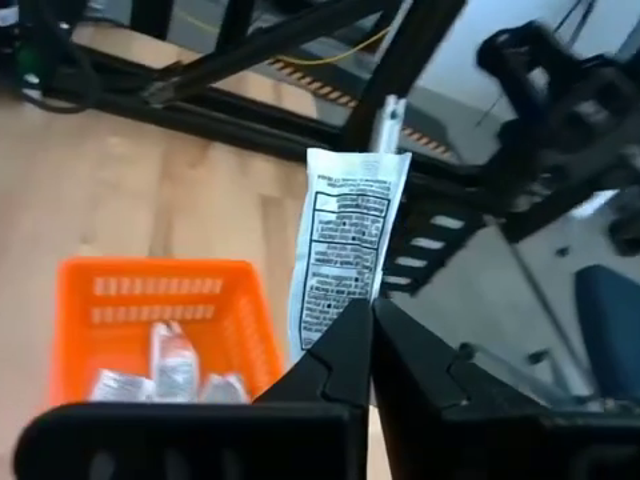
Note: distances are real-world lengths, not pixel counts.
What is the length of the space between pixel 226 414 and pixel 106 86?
0.43m

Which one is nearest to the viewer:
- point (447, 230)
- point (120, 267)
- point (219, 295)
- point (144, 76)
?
point (120, 267)

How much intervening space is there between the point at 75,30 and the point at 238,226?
28.3 centimetres

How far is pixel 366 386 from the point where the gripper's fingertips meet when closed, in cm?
4.5

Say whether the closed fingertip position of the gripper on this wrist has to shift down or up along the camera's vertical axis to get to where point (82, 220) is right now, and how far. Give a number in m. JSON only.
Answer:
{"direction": "up", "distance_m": 0.035}

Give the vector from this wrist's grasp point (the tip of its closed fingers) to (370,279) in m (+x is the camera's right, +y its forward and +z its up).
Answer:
(0.003, 0.005, 0.010)

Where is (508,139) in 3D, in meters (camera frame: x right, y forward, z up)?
(0.250, 0.572, 0.133)

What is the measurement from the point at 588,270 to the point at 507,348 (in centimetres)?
56.0

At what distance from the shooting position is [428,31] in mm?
397

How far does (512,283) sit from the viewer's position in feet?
6.99

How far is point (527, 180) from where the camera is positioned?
54.9cm

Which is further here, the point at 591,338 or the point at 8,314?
the point at 591,338

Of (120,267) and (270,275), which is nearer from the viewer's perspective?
(120,267)

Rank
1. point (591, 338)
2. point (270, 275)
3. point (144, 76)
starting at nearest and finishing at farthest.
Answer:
point (270, 275), point (144, 76), point (591, 338)

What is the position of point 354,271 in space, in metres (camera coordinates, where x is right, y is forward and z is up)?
(0.009, 0.115, -0.008)

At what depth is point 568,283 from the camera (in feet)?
7.86

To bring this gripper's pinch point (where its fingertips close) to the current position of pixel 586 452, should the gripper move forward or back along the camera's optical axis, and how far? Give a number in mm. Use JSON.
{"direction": "back", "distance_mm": 75}

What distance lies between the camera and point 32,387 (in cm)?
23.4

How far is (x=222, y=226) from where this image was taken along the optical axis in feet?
1.23

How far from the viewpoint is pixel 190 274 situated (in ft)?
0.88

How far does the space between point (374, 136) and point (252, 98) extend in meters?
0.18

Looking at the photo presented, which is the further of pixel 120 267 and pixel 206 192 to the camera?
pixel 206 192

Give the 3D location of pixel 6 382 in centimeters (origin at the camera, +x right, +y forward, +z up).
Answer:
(-17.0, 23.0, -7.7)

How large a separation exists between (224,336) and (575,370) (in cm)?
203.3

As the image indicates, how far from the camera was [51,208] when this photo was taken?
0.31 meters

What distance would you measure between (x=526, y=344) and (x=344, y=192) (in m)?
1.99

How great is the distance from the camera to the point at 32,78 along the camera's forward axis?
36.0cm
